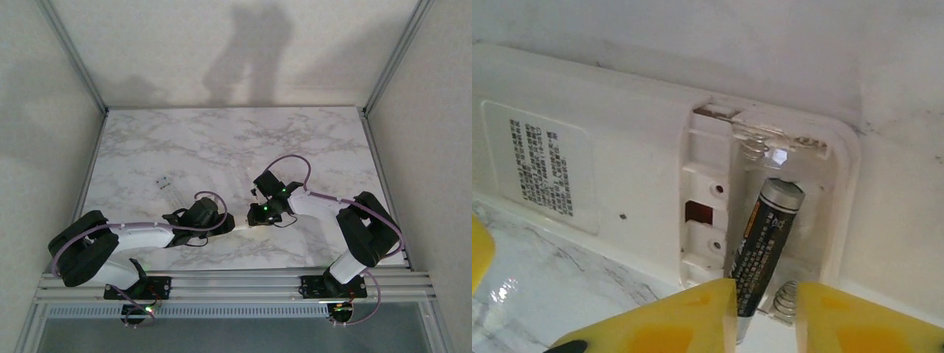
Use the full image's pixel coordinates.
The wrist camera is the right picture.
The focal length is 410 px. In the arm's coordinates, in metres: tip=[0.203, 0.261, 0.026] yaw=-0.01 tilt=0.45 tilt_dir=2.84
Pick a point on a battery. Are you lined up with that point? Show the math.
Battery: at (762, 239)
Spot straight below the gripper: (768, 298)
Gap right in the picture: about -0.001 m
Gap up in the picture: about 0.016 m
Picture right, in the arm's axes = (cos(yaw), sin(yaw)) = (cos(-0.01), sin(-0.01)) = (1.000, -0.010)
Picture up, in the arm's axes = (-sin(yaw), cos(yaw)) = (0.010, 1.000)
Move = gap right * picture right + gap up * picture up = -0.001 * (1.000, -0.010) + 0.016 * (0.010, 1.000) = (-0.001, 0.016) m
New position = tip + move = (0.203, 0.261) + (-0.001, 0.016) = (0.202, 0.277) m
Length of the move = sqrt((-0.001)^2 + 0.016^2) = 0.016 m
Lined up (within 0.02 m)? 0.016 < 0.02, so yes
